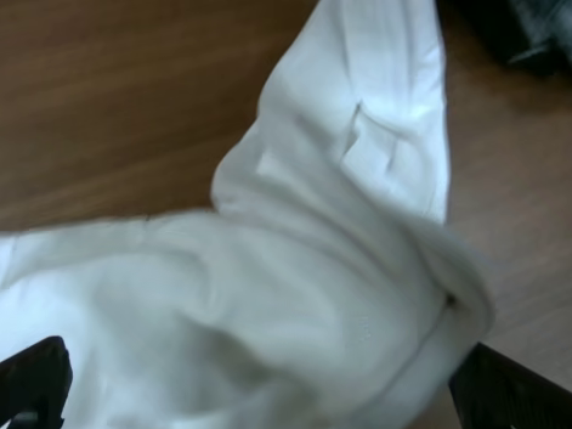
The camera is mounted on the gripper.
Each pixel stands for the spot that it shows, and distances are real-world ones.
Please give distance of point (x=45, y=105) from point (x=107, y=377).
About 163 mm
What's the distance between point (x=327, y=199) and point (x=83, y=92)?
About 163 mm
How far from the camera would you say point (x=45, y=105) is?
About 229 mm
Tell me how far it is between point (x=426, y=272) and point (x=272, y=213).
About 97 mm
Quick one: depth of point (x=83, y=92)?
About 236 mm
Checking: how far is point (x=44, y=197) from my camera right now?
About 213 mm
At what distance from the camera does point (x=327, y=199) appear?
About 232 mm
